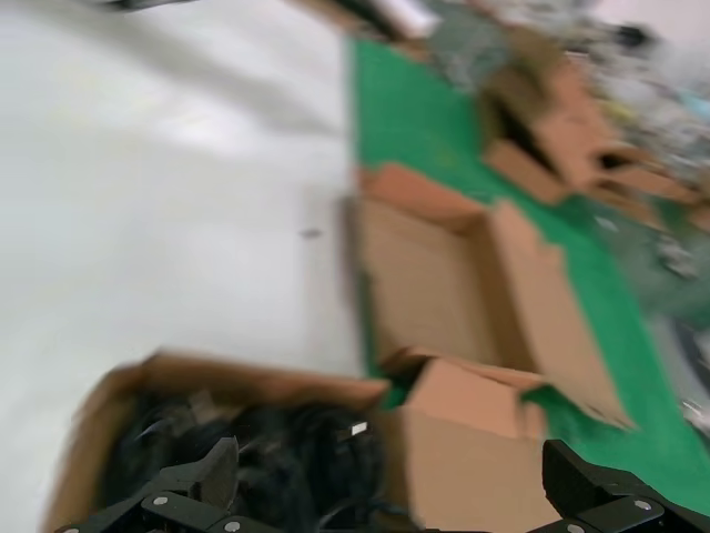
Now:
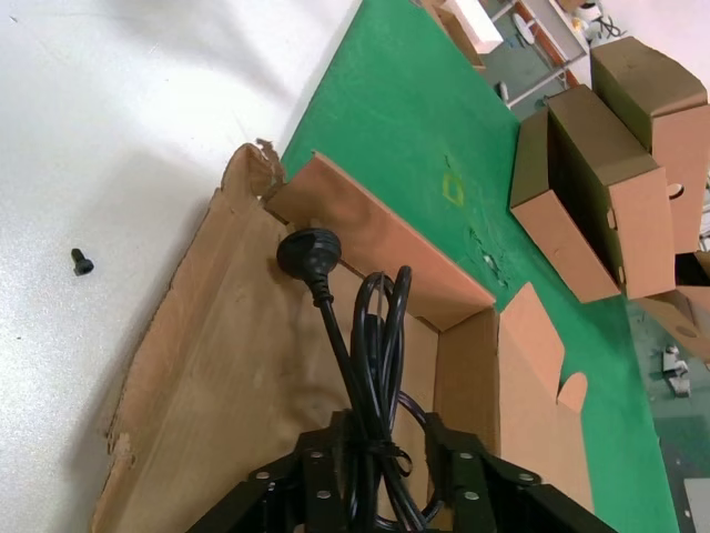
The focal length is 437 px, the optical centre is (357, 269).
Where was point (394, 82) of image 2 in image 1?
[388, 105]
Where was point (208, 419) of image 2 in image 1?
[381, 284]
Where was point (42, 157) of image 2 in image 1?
[276, 197]
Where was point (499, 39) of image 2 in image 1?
[431, 22]
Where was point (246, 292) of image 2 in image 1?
[371, 233]
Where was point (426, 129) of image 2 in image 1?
[415, 127]
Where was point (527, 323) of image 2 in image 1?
[510, 218]
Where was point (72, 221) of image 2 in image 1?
[298, 220]
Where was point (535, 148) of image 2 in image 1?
[486, 114]
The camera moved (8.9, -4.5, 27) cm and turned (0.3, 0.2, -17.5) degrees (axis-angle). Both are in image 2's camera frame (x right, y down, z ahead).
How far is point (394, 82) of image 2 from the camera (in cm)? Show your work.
Same point in image 1: (388, 105)
Lens distortion: small
Without the rotation = (388, 105) rotated by (-0.3, -0.2, 17.5) degrees = (434, 124)
Shift in y = 124 − 82 = 42 px
Pixels from centre = 124 − 269 = -145 px
Depth = (focal length × move down − pixels from centre × move ahead) / shift = (437 × (-4.5) − (-145) × 27) / 42 = (-1966.5 − (-3915)) / 42 = 1948.5 / 42 = 46.4 cm
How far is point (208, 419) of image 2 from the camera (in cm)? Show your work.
Same point in image 1: (381, 284)
Lens distortion: small
Without the rotation = (381, 284) rotated by (-0.3, -0.2, 17.5) degrees = (374, 293)
Shift in x = 374 − 208 = 166 px
Pixels from centre = 374 − 357 = 17 px
Depth = (focal length × move right − pixels from centre × move ahead) / shift = (437 × 8.9 − 17 × 27) / 166 = (3889.3 − 459) / 166 = 3430.3 / 166 = 20.7 cm
